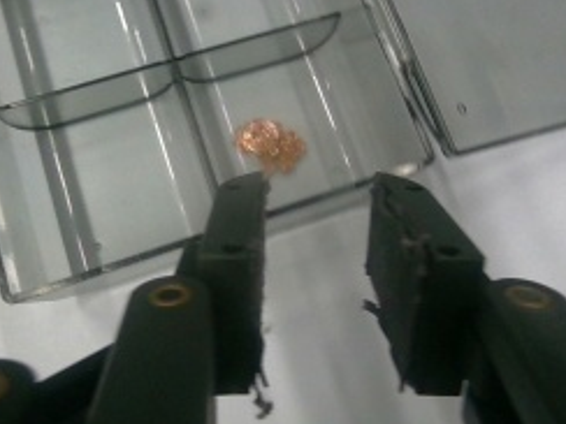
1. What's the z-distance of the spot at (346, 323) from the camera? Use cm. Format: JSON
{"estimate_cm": 17.8}
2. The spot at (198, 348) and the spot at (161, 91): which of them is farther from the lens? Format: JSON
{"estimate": "spot at (161, 91)"}
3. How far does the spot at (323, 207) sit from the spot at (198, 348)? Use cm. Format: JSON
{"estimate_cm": 12.5}
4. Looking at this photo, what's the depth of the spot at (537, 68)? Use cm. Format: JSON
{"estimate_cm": 20.3}
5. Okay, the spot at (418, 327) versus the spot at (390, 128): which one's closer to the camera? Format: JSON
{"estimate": "spot at (418, 327)"}
